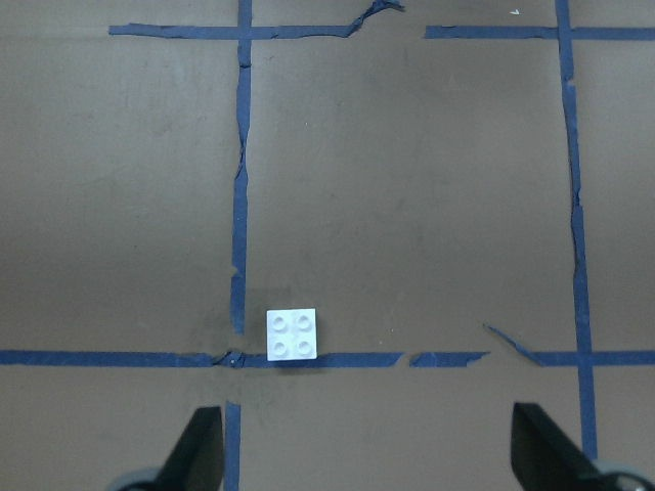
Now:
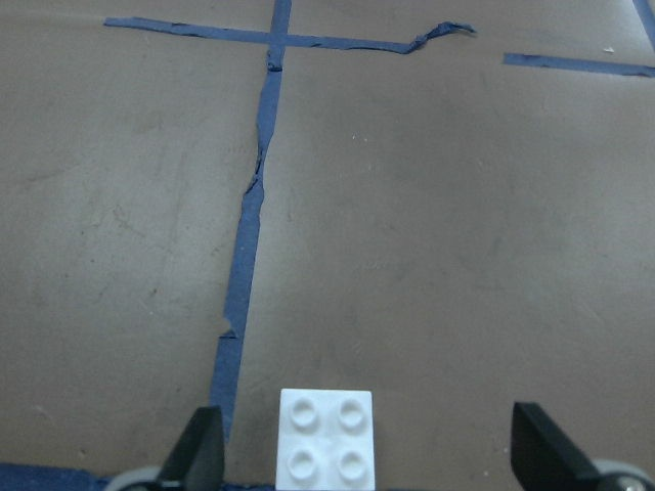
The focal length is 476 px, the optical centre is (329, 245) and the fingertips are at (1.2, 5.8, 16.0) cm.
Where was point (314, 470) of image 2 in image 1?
[285, 350]
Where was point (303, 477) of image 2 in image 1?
[280, 354]
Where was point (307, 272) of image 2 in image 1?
[279, 233]
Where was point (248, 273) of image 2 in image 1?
[243, 236]
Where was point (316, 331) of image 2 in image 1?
[287, 270]
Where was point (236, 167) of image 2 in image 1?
[227, 158]
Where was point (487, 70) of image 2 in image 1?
[411, 45]
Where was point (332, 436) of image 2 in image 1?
[294, 333]
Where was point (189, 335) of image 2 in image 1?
[213, 278]
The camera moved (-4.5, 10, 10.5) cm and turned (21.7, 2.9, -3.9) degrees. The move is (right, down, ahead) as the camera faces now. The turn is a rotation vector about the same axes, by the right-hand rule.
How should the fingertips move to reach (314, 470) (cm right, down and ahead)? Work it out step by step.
In image 1: (285, 350)
Lens distortion: small
Without the rotation = (285, 350) rotated by (-21.7, -2.9, 3.9) degrees = (235, 564)
Disparity in y = 564 − 470 = 94 px
Pixels from centre = 564 − 245 = 319 px
Depth = (focal length × move down − pixels from centre × move ahead) / disparity = (476 × 10 − 319 × 10.5) / 94 = (4760 − 3349.5) / 94 = 1410.5 / 94 = 15.0 cm
Right of the camera = (x − centre x) × depth / focal length = (314 − 329) × 15.0 / 476 = -0.5 cm
Down from the camera = (y − centre y) × depth / focal length = (470 − 245) × 15.0 / 476 = 7.1 cm
From the fingertips = (right, down, depth) − fingertips = (-0.5, 7.1, 15.0) − (1.2, 5.8, 16.0) = (-1.7, 1.3, -1.0) cm
Between the fingers? maybe
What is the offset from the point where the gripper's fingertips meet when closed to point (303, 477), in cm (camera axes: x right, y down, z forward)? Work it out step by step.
In image 1: (280, 354)
Lens distortion: small
Without the rotation = (280, 354) rotated by (-21.7, -2.9, 3.9) degrees = (228, 569)
Disparity in y = 569 − 477 = 92 px
Pixels from centre = 569 − 245 = 324 px
Depth = (focal length × move down − pixels from centre × move ahead) / disparity = (476 × 10 − 324 × 10.5) / 92 = (4760 − 3402) / 92 = 1358 / 92 = 14.8 cm
Right of the camera = (x − centre x) × depth / focal length = (303 − 329) × 14.8 / 476 = -0.8 cm
Down from the camera = (y − centre y) × depth / focal length = (477 − 245) × 14.8 / 476 = 7.2 cm
From the fingertips = (right, down, depth) − fingertips = (-0.8, 7.2, 14.8) − (1.2, 5.8, 16.0) = (-2.0, 1.4, -1.2) cm
Between the fingers? maybe
